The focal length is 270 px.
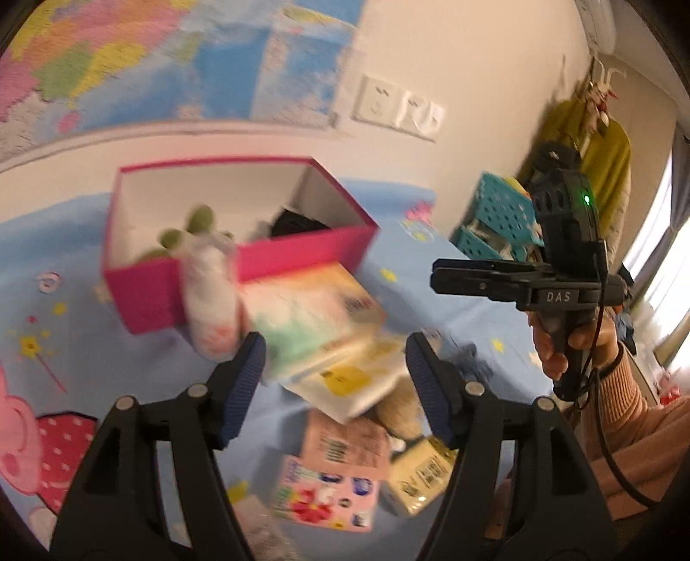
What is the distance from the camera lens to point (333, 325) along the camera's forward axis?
22.4 centimetres

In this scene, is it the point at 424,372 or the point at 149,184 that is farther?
the point at 149,184

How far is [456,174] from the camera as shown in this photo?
67.2 centimetres

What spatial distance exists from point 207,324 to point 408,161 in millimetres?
527

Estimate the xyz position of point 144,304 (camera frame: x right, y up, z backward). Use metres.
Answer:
(-0.164, -0.028, -0.186)

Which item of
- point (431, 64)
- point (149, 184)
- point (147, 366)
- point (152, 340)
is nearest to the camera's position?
point (147, 366)

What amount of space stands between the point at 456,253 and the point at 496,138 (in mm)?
487

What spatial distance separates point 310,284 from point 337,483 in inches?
6.98

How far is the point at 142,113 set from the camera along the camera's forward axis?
0.227 meters

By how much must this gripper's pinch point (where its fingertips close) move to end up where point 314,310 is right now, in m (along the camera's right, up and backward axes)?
(-0.017, 0.001, -0.096)

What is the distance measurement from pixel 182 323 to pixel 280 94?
32.8 centimetres

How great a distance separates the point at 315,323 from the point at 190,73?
33.6 cm

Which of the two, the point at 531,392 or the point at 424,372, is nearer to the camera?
the point at 424,372

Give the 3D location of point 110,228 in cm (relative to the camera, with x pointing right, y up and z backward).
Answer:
(-19.8, 3.8, -17.1)

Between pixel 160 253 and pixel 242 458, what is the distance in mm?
196

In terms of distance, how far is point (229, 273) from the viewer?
180mm

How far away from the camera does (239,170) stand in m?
0.329

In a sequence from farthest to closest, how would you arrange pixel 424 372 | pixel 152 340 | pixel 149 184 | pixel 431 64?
pixel 431 64 > pixel 149 184 > pixel 152 340 > pixel 424 372

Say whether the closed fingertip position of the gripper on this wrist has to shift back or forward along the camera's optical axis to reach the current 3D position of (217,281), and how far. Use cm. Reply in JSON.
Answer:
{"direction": "forward", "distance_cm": 4.4}

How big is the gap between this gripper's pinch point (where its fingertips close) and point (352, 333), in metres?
0.108

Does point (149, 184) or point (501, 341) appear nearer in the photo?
point (149, 184)

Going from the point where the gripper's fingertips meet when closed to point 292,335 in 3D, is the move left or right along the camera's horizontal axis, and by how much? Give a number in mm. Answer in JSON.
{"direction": "left", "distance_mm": 32}

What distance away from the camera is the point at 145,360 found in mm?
191

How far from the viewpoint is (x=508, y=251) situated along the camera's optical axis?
0.756 meters

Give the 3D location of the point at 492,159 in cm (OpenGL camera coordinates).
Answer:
(52.7, 37.3, -71.2)

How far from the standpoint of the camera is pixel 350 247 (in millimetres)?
294

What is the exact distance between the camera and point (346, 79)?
34.5 centimetres
